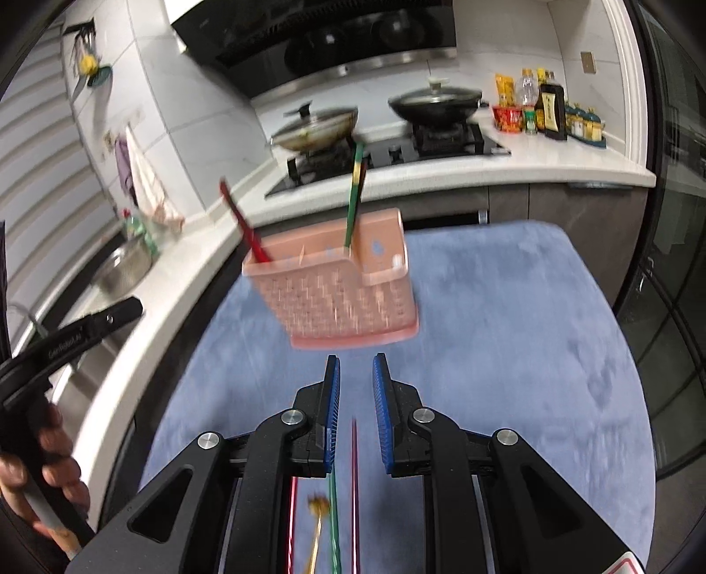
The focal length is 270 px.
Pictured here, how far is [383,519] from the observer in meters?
0.196

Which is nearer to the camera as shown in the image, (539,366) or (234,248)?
(539,366)

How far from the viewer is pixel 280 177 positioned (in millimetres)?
970

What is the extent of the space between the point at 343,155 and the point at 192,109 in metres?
0.569

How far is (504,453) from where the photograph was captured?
0.055 meters

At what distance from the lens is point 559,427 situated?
200 millimetres

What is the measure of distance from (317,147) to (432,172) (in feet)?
1.355

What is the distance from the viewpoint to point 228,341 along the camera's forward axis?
0.440 meters

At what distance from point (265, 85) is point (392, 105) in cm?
56.8

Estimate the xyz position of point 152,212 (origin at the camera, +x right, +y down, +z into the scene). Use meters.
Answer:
(-0.651, -0.272, 0.672)

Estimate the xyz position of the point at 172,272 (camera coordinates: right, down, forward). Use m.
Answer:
(-0.486, -0.065, 0.613)

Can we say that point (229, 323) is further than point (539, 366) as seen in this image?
Yes

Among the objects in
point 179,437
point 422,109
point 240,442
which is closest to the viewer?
point 240,442

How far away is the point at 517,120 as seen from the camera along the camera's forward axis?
0.724 meters

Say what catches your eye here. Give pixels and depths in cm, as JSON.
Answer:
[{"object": "green stick", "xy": [353, 194], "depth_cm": 27.4}, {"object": "pink slotted utensil holder", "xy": [340, 294], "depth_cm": 29.9}, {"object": "blue mat", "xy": [508, 309], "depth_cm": 32.6}]

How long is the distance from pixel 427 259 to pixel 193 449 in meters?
0.435

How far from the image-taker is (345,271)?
0.279 m

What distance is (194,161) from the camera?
68.0 centimetres
